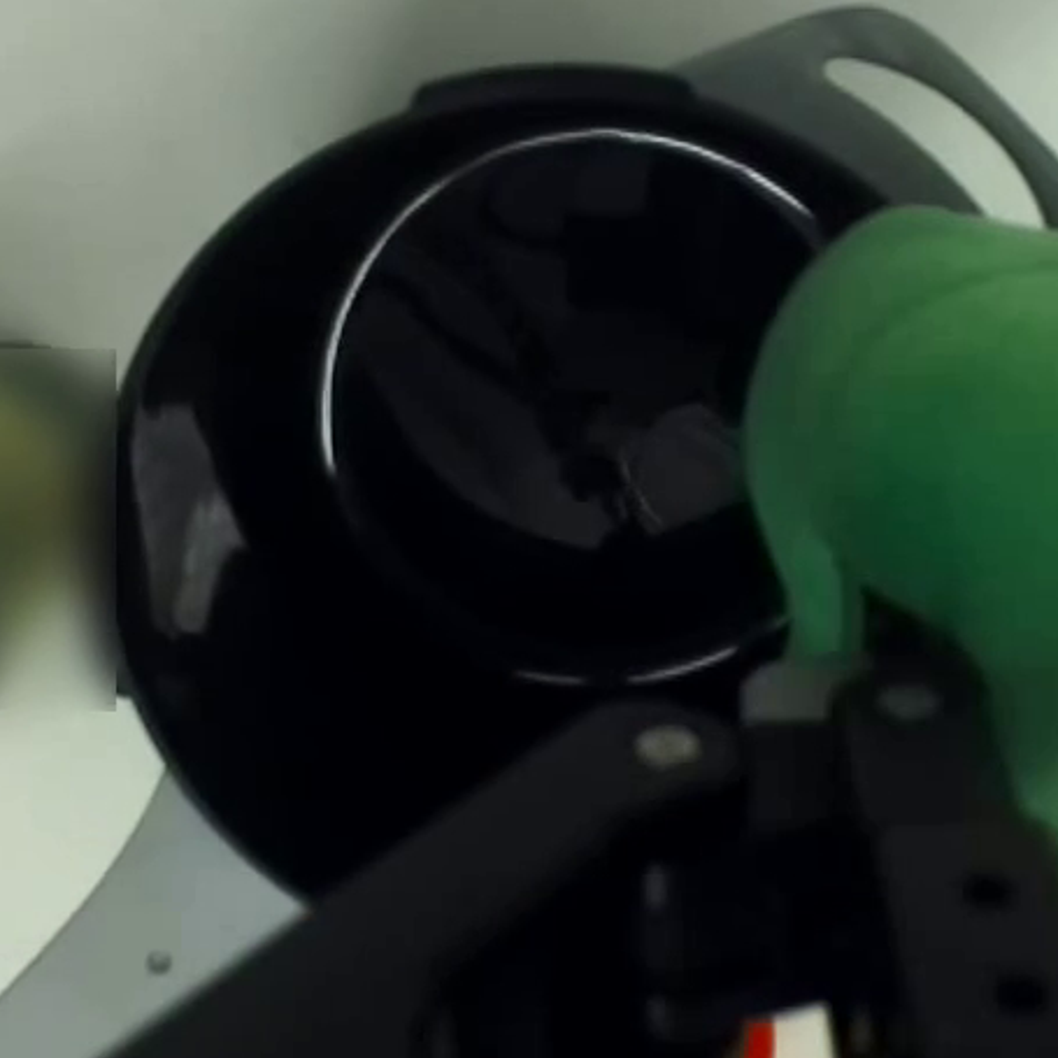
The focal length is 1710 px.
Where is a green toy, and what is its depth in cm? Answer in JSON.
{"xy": [991, 435], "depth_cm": 14.7}
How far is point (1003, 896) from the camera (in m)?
0.10
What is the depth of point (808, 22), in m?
0.26
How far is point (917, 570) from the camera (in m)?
0.15
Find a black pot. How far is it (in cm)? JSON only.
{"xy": [433, 556], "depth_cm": 28.7}
